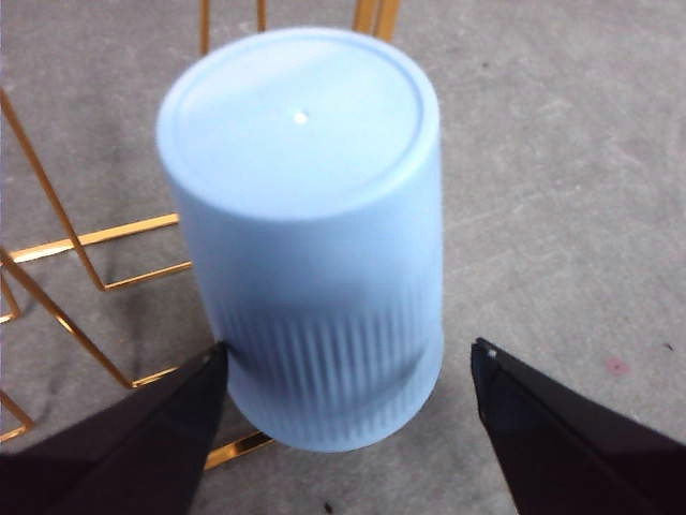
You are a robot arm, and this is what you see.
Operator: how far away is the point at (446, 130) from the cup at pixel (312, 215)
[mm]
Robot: 287 mm
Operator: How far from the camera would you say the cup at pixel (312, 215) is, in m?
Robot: 0.085 m
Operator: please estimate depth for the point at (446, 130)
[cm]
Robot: 34.9 cm
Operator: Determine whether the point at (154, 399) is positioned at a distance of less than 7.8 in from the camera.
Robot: yep
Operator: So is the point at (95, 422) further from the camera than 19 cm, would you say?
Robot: nope
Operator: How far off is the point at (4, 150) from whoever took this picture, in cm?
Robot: 27.6 cm
